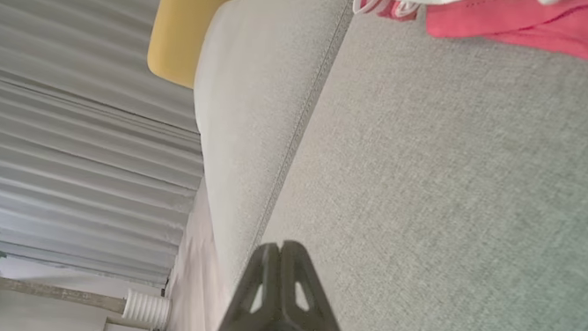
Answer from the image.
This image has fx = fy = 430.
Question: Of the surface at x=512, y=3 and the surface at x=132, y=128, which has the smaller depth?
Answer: The nearer one is the surface at x=512, y=3.

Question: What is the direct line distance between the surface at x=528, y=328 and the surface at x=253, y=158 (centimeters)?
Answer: ~53 centimeters

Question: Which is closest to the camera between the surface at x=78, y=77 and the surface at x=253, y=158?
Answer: The surface at x=253, y=158 is nearer the lens.

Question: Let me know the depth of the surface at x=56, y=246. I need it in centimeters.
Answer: Its depth is about 379 centimeters.

